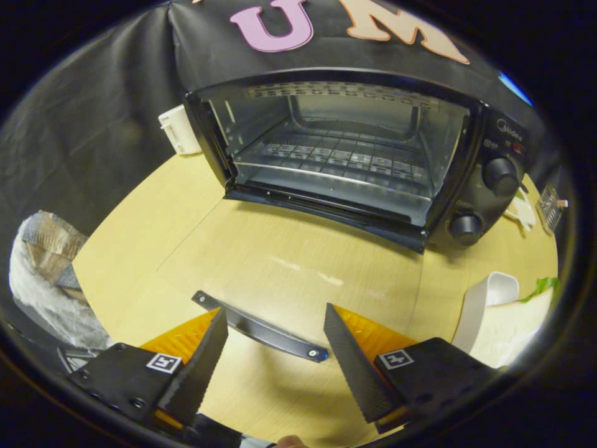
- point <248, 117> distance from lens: 25.8 cm
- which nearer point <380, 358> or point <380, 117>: point <380, 358>
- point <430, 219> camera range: 18.1 cm
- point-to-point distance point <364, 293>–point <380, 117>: 36.2 cm
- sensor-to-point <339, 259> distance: 22.8 cm
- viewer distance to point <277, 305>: 20.0 cm
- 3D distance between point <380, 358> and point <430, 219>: 16.8 cm
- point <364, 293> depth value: 20.0 cm
